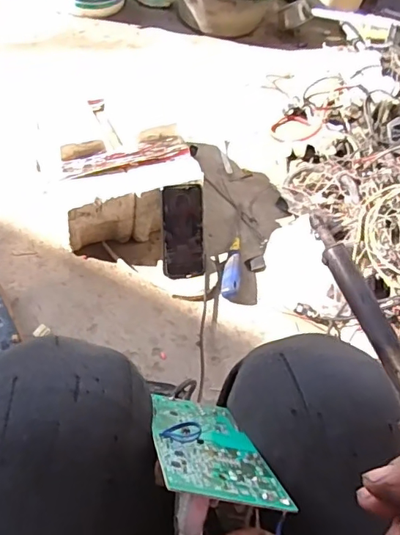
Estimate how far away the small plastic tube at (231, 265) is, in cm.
92.0
